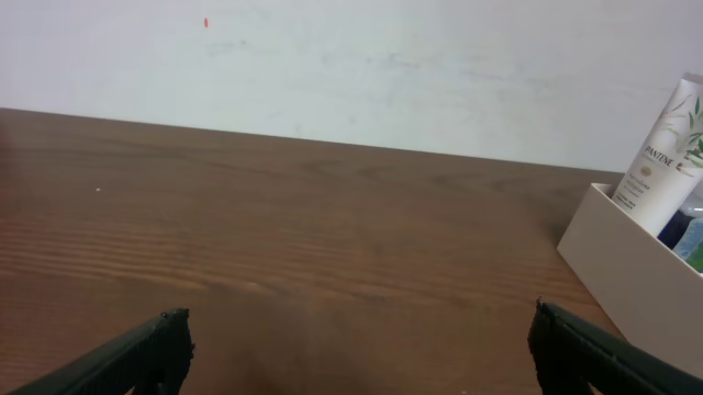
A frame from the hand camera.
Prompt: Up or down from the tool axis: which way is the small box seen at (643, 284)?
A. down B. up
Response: A

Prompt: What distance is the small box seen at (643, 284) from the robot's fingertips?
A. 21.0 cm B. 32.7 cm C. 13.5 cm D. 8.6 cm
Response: B

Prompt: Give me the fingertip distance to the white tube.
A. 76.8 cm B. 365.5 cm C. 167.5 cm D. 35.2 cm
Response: D

